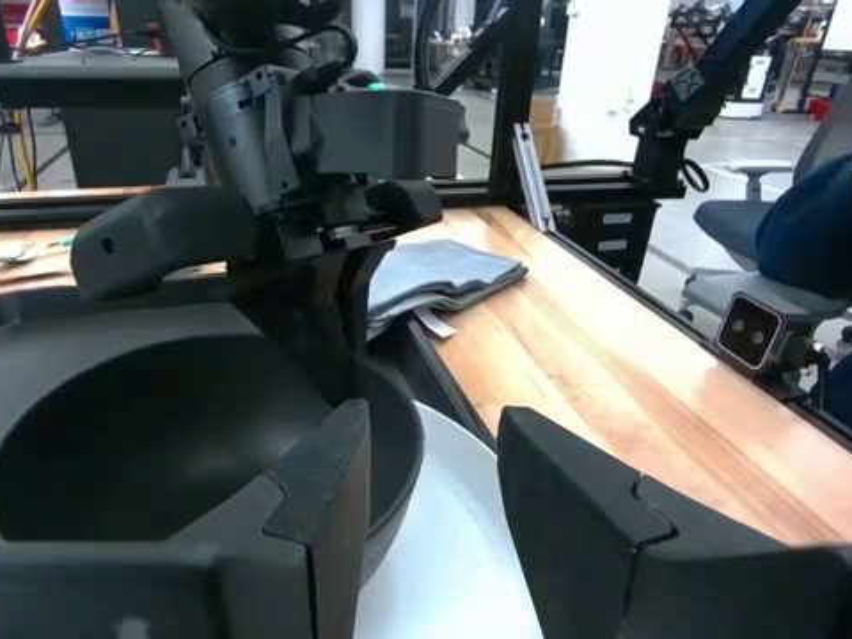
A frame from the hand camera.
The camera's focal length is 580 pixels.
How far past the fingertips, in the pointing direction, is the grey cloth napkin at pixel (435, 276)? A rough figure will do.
~38cm.
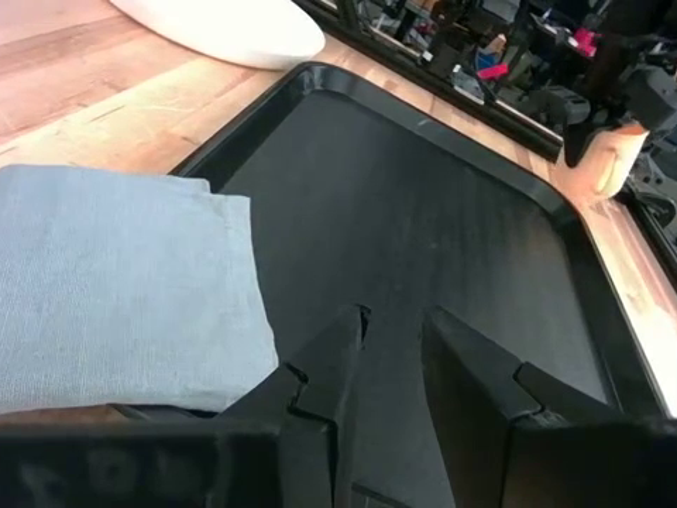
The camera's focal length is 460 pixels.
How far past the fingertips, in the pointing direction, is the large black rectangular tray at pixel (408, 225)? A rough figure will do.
~26cm.
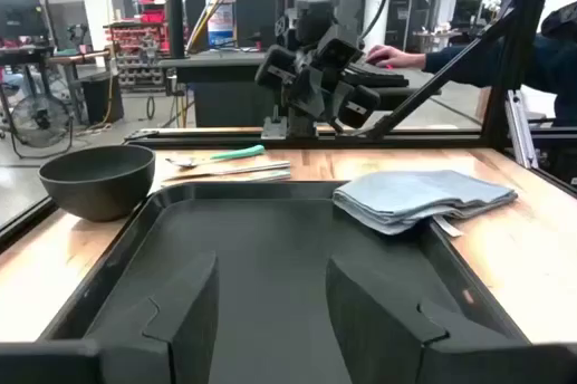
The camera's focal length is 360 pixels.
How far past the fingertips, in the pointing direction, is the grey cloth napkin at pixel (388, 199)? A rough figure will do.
~33cm.
